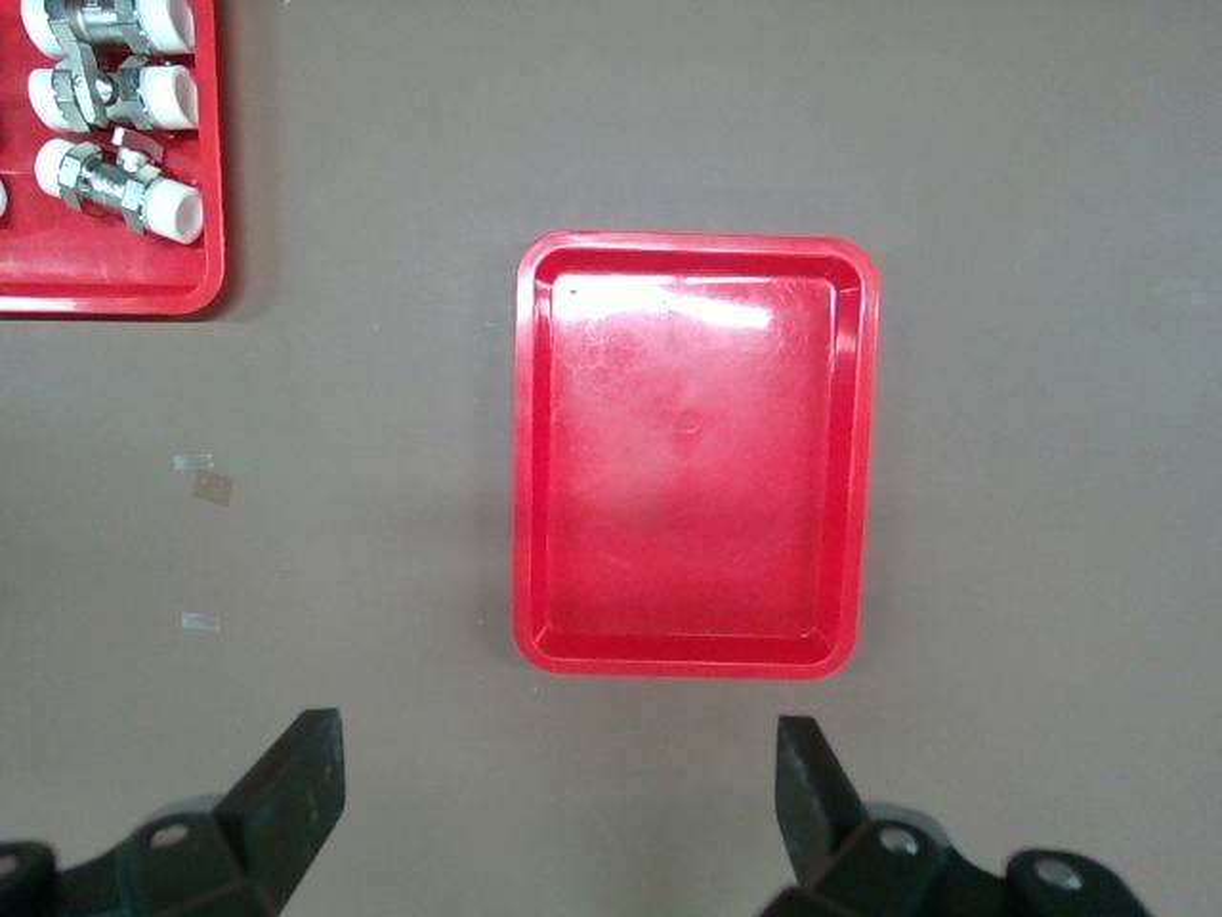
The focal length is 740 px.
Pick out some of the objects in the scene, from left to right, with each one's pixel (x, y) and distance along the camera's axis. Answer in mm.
1. red plastic tray: [54, 258]; 560 mm
2. metal valve fitting: [79, 96]; 491 mm
3. metal valve fitting: [130, 184]; 509 mm
4. red plastic tray: [694, 411]; 574 mm

